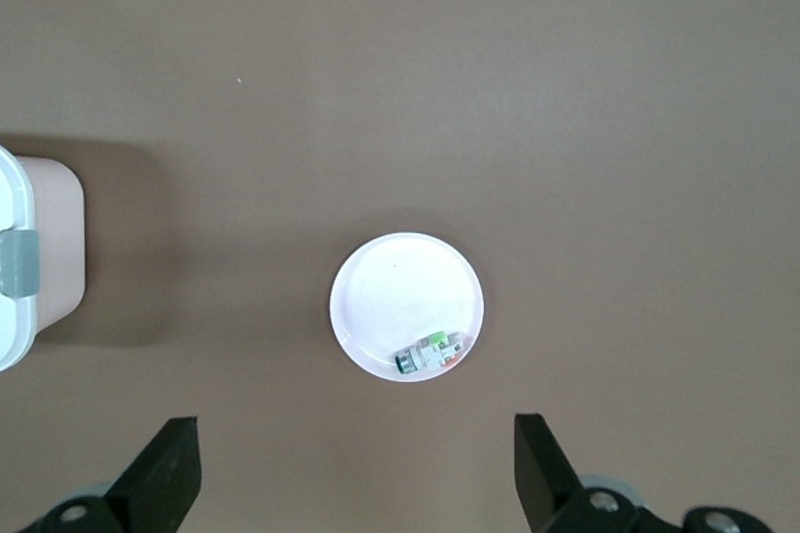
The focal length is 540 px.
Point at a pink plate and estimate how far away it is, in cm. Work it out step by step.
Pixel: (397, 283)
Edge pixels: (329, 307), (483, 307)
Span in the image = 483 - 329 = 154 px
Physical span ≈ 18.6 cm
Depth = focal length · physical span / span in the image = 540 · 18.6 / 154 = 65.2 cm
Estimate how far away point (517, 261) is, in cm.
65.2
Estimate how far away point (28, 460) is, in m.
0.710
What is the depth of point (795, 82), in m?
0.613
